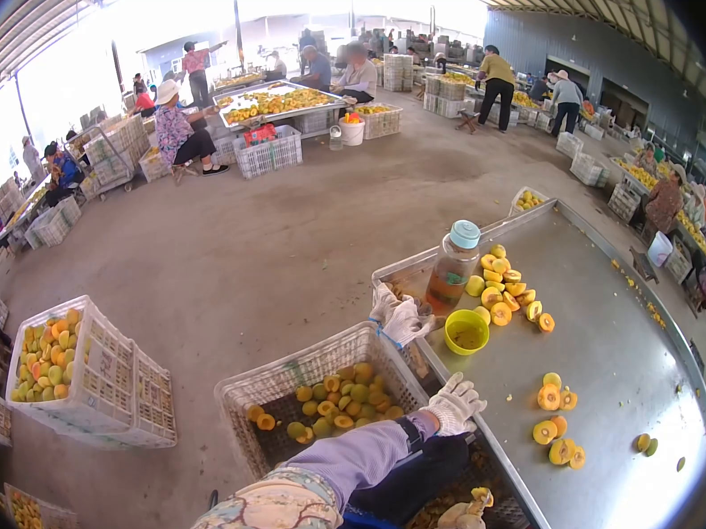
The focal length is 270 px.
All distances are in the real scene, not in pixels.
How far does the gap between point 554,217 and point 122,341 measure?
1.860 metres

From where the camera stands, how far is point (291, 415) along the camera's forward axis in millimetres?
854

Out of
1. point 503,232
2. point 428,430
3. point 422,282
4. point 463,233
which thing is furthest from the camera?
point 503,232

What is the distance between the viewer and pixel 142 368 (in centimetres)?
72.9

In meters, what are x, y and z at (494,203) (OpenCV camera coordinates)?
(1.045, -0.444, 1.785)

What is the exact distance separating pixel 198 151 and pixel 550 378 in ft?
8.669

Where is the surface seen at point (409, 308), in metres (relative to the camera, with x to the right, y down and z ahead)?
(0.133, 0.103, 0.628)

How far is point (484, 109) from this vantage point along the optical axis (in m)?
2.906

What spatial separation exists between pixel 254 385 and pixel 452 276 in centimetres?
63.9

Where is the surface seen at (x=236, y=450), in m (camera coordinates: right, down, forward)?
(-0.295, 0.486, 0.540)

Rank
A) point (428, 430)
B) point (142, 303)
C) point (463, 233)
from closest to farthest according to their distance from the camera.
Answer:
point (428, 430) < point (463, 233) < point (142, 303)

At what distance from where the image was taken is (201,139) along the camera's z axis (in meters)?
1.887

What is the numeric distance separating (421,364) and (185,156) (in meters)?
2.364

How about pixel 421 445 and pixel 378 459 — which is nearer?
pixel 378 459

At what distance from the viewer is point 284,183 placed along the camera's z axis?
1966 mm

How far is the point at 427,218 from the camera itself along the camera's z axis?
1.632 meters

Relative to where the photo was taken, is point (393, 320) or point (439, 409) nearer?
point (439, 409)

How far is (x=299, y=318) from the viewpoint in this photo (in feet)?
3.765

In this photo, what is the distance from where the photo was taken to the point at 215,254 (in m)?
1.394

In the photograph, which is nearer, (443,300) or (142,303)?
(443,300)

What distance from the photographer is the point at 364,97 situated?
273.0 centimetres

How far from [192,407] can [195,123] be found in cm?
227.0

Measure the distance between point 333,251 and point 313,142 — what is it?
5.446 feet
